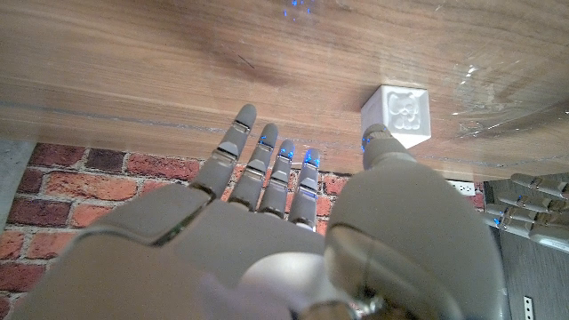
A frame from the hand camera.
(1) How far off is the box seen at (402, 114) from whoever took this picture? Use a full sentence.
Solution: Looking through the camera, the box seen at (402, 114) is about 8.3 in away.
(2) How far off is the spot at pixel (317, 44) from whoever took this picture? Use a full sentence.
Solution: Looking through the camera, the spot at pixel (317, 44) is about 6.5 in away.
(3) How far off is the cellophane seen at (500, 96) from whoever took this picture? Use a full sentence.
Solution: Looking through the camera, the cellophane seen at (500, 96) is about 8.7 in away.
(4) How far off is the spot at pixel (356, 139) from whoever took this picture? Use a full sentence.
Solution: Looking through the camera, the spot at pixel (356, 139) is about 14.5 in away.
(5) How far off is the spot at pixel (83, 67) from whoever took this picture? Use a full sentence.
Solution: Looking through the camera, the spot at pixel (83, 67) is about 8.2 in away.
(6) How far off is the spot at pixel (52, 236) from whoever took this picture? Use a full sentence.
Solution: Looking through the camera, the spot at pixel (52, 236) is about 19.2 in away.
